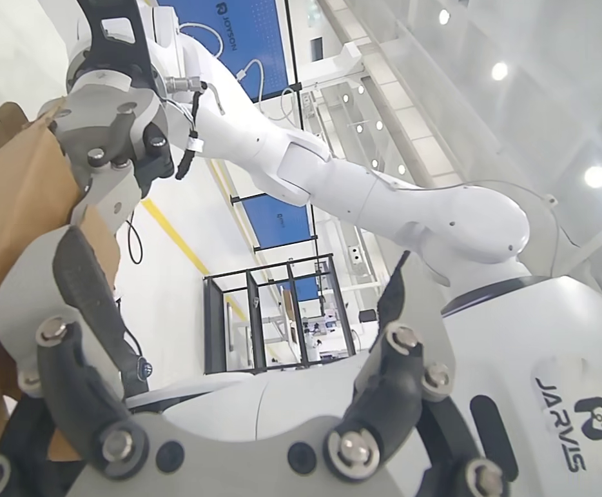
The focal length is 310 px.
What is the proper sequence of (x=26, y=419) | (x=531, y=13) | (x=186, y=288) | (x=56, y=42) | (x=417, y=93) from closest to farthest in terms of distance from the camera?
(x=26, y=419), (x=56, y=42), (x=186, y=288), (x=531, y=13), (x=417, y=93)

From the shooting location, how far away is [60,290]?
0.08 m

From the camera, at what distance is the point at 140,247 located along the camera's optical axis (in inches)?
62.50

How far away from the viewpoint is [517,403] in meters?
0.29

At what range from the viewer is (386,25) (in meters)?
5.45

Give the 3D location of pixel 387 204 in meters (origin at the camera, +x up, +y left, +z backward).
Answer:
(0.064, -0.125, -0.482)

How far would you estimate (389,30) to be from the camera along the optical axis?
5430 millimetres

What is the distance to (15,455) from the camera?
0.06 meters

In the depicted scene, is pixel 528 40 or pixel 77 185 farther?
pixel 528 40

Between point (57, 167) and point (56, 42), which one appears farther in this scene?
point (56, 42)

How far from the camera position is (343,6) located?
5691 millimetres

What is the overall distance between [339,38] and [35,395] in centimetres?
687.9

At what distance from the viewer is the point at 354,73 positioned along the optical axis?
5840 millimetres

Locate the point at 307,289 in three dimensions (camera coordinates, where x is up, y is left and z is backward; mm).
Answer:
(-479, -66, -3718)

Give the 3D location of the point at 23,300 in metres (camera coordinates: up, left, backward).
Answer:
(-0.015, 0.075, -0.071)

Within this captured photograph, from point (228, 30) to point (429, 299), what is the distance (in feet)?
10.02

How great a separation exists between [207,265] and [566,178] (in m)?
4.24

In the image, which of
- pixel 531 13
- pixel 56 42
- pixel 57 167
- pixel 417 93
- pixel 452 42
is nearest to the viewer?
pixel 57 167

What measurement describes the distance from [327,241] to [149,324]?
166.55 inches

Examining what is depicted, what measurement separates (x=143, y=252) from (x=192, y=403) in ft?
4.53

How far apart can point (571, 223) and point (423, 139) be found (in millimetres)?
2324

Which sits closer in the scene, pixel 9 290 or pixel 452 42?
pixel 9 290

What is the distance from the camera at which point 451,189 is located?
465 millimetres
